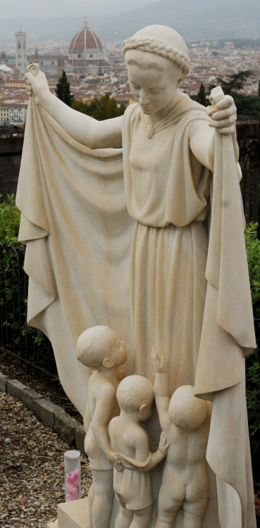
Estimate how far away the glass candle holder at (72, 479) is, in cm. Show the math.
Opposite edges: (72, 450), (73, 500)
Actual size ≈ 30.7 cm
Apparent size = √((73 − 72)² + (500 − 450)²) = 50 px
Focal length ≈ 760 px
Depth = focal length × actual size ÷ apparent size = 760 × 30.7 ÷ 50 = 466.6 cm
